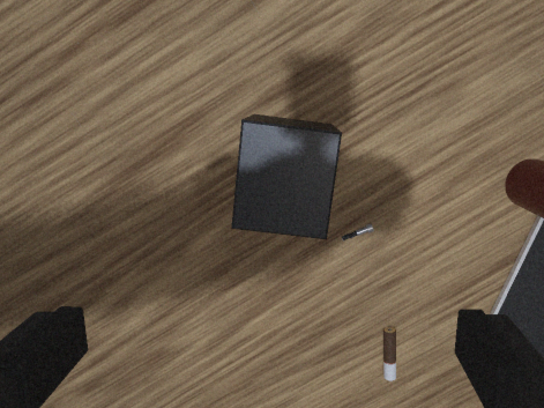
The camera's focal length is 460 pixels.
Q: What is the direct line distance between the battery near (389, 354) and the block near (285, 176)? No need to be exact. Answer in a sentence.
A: It's about 194 mm.
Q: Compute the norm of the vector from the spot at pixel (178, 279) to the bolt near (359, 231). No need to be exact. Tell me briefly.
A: About 150 mm, straight-line.
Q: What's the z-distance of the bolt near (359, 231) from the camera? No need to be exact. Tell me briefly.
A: Roughly 356 mm from the viewpoint.
